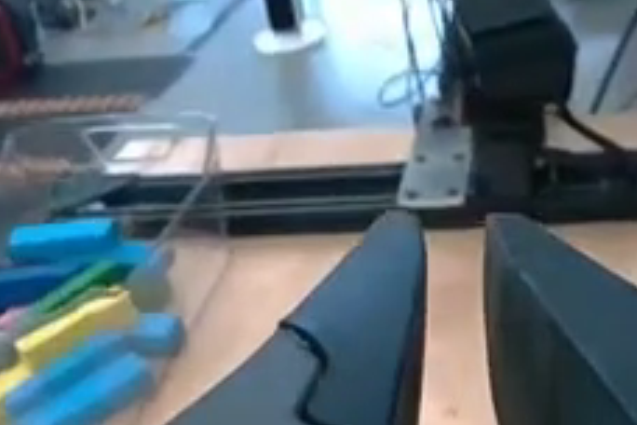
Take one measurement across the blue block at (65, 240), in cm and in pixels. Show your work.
Physical size ~ 8.0 cm
Opposite edges: (8, 247), (116, 234)
Size in the image = sqrt((116 - 8)**2 + (247 - 234)**2) = 109 px
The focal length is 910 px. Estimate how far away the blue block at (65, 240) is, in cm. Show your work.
Distance from the camera = focal length * physical size / size in the image = 910 * 8.0 / 109 = 66.8 cm
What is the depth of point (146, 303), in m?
0.609
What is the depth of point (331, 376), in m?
0.066
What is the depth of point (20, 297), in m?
0.627
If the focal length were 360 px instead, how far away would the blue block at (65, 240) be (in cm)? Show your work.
Distance from the camera = focal length * physical size / size in the image = 360 * 8.0 / 109 = 26.4 cm
